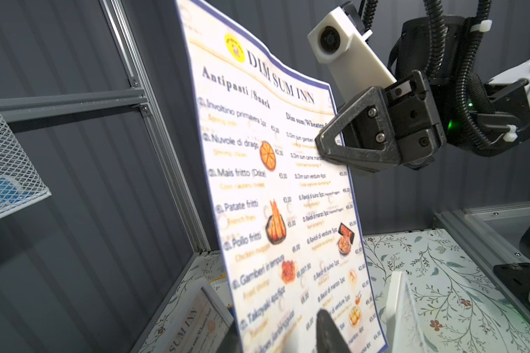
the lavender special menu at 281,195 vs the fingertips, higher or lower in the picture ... Higher
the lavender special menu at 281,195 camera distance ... 13 centimetres
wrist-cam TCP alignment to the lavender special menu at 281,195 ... Right 0 centimetres, up 3 centimetres
